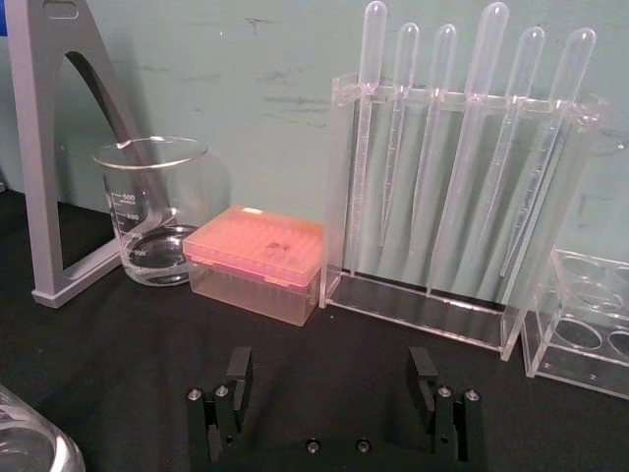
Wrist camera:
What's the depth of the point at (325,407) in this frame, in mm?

Maybe 253 mm.

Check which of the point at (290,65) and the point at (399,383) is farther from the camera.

The point at (290,65) is more distant.

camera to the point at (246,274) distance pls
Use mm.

Around 316 mm.

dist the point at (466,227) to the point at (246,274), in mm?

They're about 191 mm apart.

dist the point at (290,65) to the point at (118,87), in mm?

About 157 mm, straight-line.

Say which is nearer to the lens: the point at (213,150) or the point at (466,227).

The point at (466,227) is closer to the camera.

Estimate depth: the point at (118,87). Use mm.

Around 344 mm.

